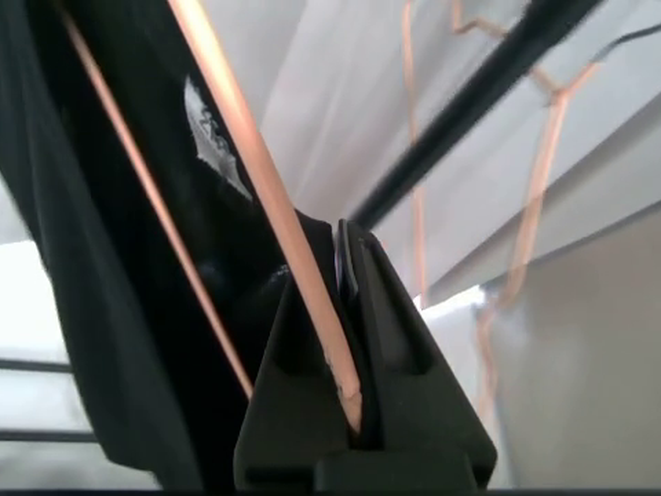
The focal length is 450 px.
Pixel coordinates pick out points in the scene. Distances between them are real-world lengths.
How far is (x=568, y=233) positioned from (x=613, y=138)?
38.9 centimetres

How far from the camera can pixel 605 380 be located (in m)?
1.135

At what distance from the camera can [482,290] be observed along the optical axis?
4.847 feet

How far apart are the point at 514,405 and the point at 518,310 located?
0.911 ft

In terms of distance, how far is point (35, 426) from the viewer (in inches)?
33.92

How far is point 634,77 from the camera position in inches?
25.77

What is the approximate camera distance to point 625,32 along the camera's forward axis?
59.3 cm

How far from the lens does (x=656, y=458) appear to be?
102.3 centimetres

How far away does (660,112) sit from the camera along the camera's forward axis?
72.7 cm

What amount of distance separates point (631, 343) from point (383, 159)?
2.512ft

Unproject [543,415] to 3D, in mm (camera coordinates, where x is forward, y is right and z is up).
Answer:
(1253, 582, -460)

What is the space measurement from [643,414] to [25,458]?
4.410ft

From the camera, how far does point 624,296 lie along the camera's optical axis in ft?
3.662

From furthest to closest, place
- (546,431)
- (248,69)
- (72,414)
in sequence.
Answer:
(546,431) → (72,414) → (248,69)

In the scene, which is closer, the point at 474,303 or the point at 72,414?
the point at 72,414

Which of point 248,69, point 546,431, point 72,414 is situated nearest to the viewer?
point 248,69

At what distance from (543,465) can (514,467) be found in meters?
0.095

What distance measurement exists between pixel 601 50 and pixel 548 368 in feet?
2.978

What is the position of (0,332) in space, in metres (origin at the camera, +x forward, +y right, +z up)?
(0.903, -0.718, -0.185)

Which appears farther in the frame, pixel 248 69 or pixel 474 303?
pixel 474 303

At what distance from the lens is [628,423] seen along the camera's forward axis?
3.535 ft

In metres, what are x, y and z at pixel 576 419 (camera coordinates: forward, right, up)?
(1.178, 0.630, -0.442)

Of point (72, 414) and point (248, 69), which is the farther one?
point (72, 414)
